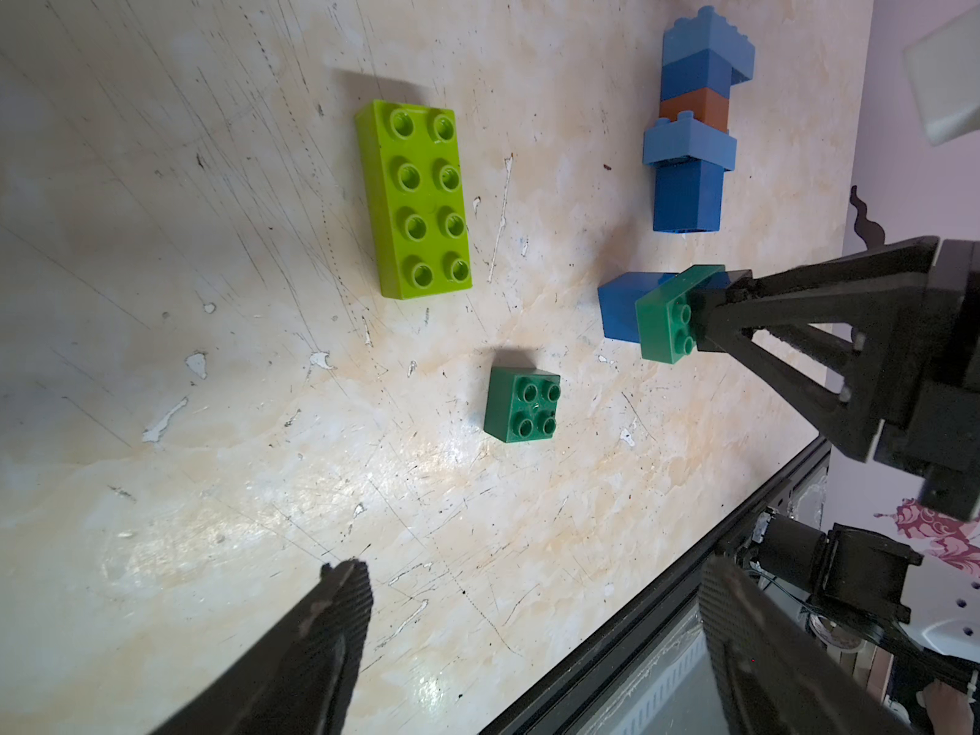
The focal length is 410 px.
[INFO] farther from camera (the black rail vs the small dark green square brick at (x=522, y=405)): the black rail
[INFO] the small dark green square brick at (x=522, y=405) breadth: 1.4 inches
[INFO] spatial distance the lime oblong brick at (x=414, y=196) to the black rail at (x=670, y=585): 14.7 inches
[INFO] sensor-to-lime oblong brick at (x=414, y=196) distance: 5.9 inches
